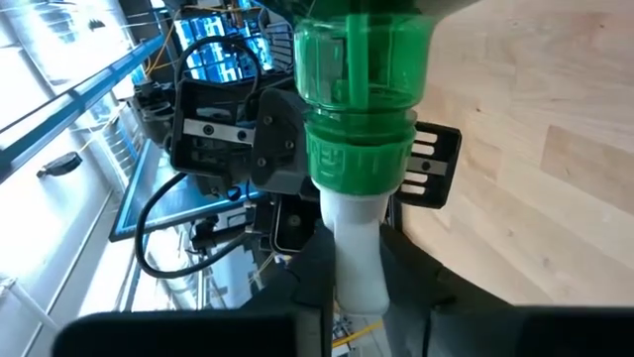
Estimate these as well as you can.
<question>distance camera the point at column 29, row 298</question>
<answer>~2.40 m</answer>
<question>distance camera the point at column 22, row 297</question>
<answer>~2.36 m</answer>
<question>distance camera the point at column 76, row 37</question>
<answer>~3.70 m</answer>
<question>distance camera the point at column 74, row 284</question>
<answer>~3.14 m</answer>
